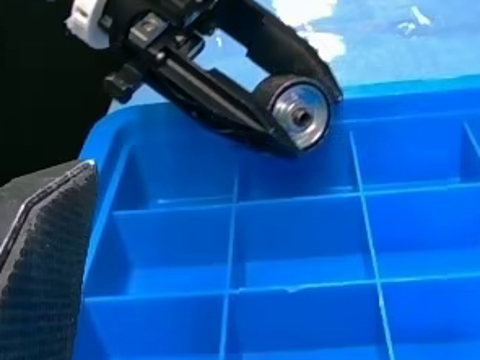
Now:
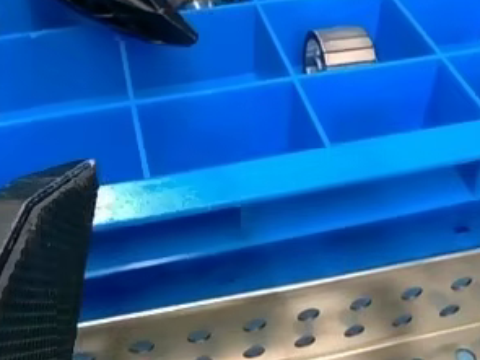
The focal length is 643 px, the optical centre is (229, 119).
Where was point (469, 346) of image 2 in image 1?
out of view
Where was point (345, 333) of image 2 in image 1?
out of view
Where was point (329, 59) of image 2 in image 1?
out of view
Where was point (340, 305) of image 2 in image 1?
out of view
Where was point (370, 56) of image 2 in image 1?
out of view
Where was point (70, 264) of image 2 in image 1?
on the gripper
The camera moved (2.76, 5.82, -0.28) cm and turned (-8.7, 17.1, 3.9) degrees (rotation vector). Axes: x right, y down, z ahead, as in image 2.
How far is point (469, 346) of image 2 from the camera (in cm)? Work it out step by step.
Same point in image 1: out of view, so can't triangulate
Estimated depth ≈ 18.7 cm
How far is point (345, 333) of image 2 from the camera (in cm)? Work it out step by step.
Same point in image 1: out of view, so can't triangulate
Estimated depth ≈ 17.9 cm
